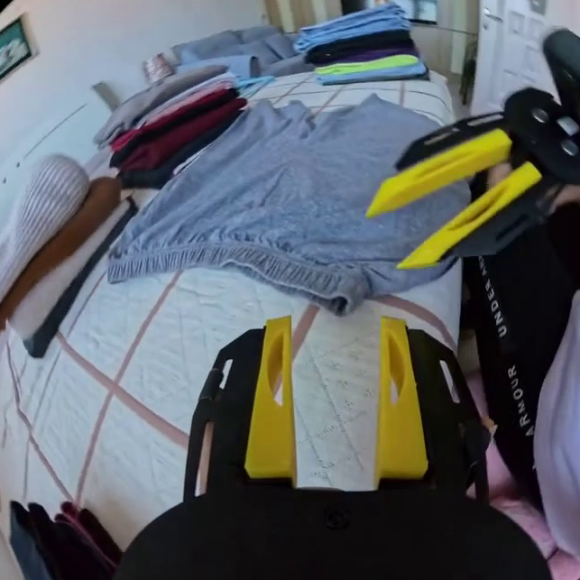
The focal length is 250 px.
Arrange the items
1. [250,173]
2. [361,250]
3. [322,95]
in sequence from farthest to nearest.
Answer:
[322,95] → [250,173] → [361,250]

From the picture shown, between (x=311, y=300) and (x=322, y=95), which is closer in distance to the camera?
(x=311, y=300)

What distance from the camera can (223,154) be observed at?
0.526 metres

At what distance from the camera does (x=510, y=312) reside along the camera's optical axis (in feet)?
0.858

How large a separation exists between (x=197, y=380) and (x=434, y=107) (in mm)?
859

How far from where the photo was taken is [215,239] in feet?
1.215

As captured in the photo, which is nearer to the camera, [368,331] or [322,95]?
[368,331]

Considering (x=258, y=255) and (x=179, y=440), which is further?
(x=258, y=255)

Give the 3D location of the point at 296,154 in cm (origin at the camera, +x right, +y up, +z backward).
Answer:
(0.6, 26.1, -45.7)

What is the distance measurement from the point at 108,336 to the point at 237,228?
0.265m

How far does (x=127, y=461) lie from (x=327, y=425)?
25.3 centimetres

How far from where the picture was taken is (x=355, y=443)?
186 mm

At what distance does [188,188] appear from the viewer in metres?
0.471

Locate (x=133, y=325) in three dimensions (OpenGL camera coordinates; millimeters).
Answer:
(-237, -45, -341)

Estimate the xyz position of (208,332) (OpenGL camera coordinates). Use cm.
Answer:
(-9.7, -4.8, -29.1)

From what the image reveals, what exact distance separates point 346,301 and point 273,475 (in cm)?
21.5

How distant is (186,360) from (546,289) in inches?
18.37

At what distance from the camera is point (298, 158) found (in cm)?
44.6

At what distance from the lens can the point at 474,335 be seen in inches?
14.97

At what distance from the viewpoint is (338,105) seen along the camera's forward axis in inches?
25.04

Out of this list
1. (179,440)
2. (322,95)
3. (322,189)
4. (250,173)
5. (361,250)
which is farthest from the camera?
(322,95)

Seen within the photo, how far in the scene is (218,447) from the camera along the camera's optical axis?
0.213ft

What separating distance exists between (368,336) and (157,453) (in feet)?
0.873
